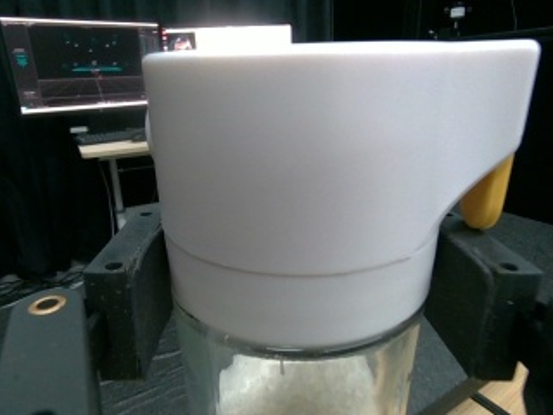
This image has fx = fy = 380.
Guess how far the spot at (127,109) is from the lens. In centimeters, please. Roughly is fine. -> roughly 163 cm
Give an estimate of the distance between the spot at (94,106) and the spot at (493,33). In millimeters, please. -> roughly 1526 mm
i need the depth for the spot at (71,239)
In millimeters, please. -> roughly 1849 mm
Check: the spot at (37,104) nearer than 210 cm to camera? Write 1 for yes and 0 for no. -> 1
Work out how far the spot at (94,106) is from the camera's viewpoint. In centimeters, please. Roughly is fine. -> roughly 155 cm
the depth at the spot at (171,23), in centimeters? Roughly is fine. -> roughly 173 cm
